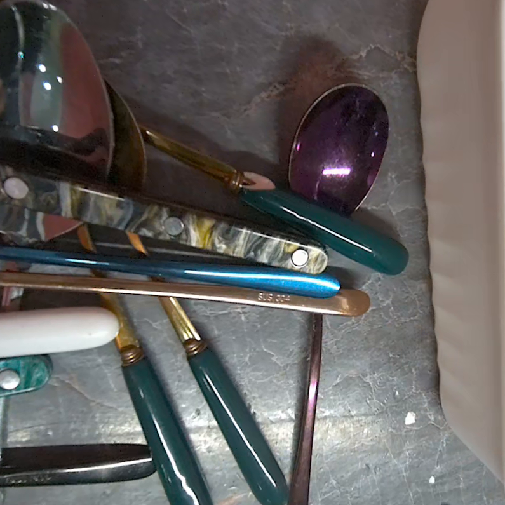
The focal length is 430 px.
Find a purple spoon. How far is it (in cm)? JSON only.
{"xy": [343, 126], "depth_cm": 15.3}
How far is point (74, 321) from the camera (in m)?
0.145
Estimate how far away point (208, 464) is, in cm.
19.1
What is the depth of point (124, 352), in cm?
16.0
